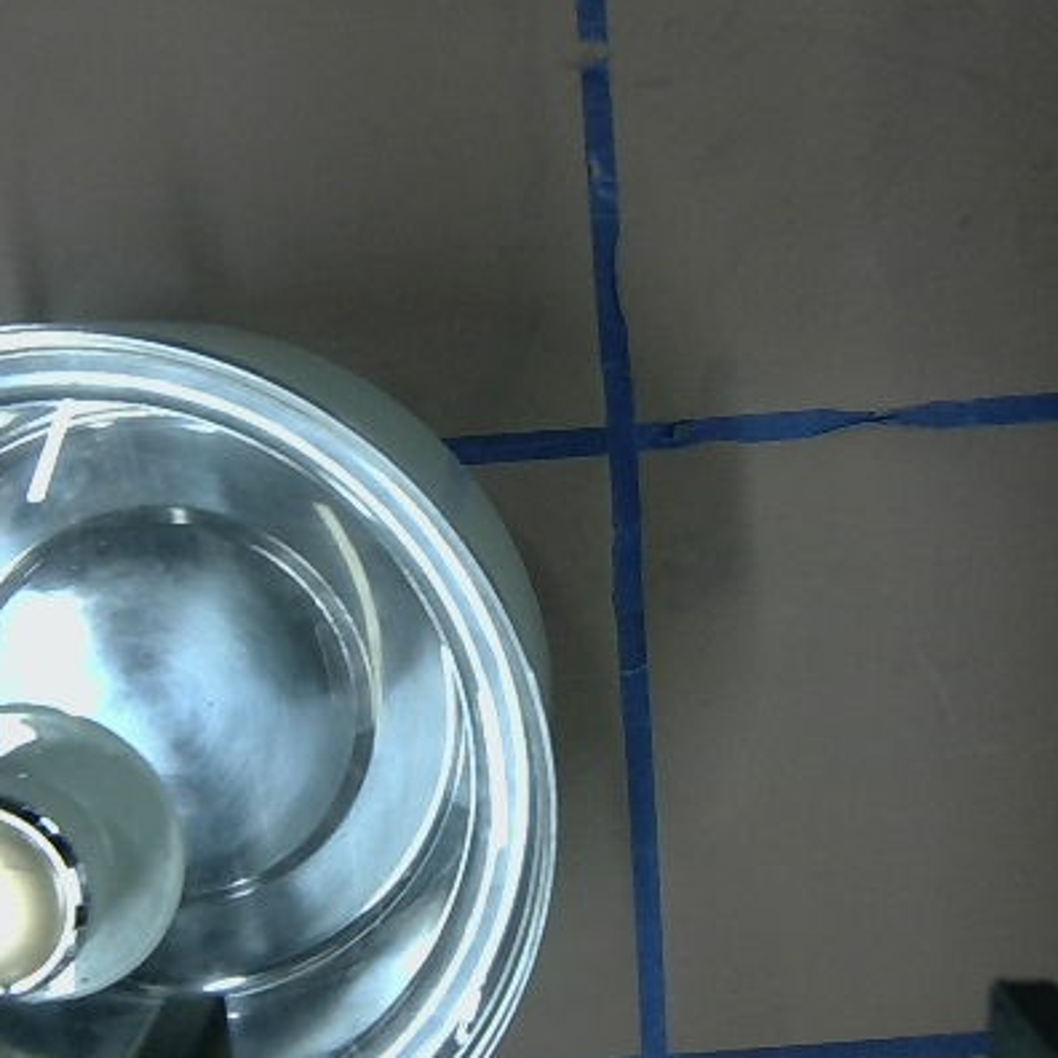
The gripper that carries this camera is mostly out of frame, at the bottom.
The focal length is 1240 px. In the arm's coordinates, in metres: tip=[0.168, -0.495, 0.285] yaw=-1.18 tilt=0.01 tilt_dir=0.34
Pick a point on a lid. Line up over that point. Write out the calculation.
Lid: at (113, 533)
Spot straight below the gripper: (558, 749)
Gap right in the picture ≈ -0.140 m
Gap up in the picture ≈ 0.052 m
Picture right, in the arm's axes = (cos(yaw), sin(yaw)) = (cos(-1.18), sin(-1.18)) = (0.381, -0.925)
Picture up, in the arm's axes = (-sin(yaw), cos(yaw)) = (0.925, 0.381)
Move = gap right × picture right + gap up × picture up = -0.140 × (0.381, -0.925) + 0.052 × (0.925, 0.381) = (-0.005, 0.149) m
Target = tip + move = (0.168, -0.495) + (-0.005, 0.149) = (0.163, -0.346) m
Length of the move = √((-0.005)² + 0.149²) = 0.149 m
Lined up already (within 0.02 m)? 0.149 ≥ 0.02, so no
